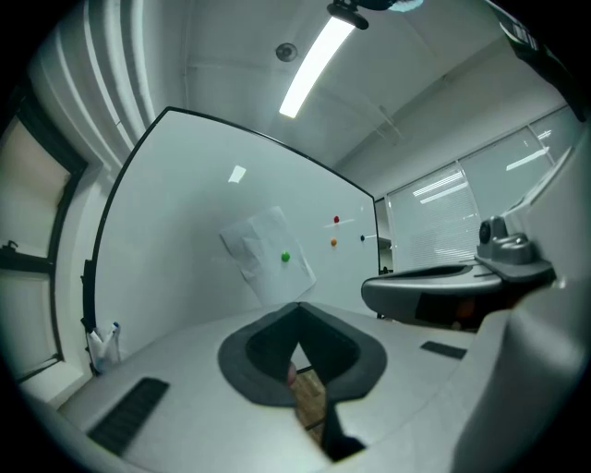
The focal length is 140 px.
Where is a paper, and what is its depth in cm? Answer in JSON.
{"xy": [268, 255], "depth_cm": 41.4}
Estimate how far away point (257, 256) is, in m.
0.395
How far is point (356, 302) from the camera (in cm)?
58.9
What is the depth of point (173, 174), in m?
0.300
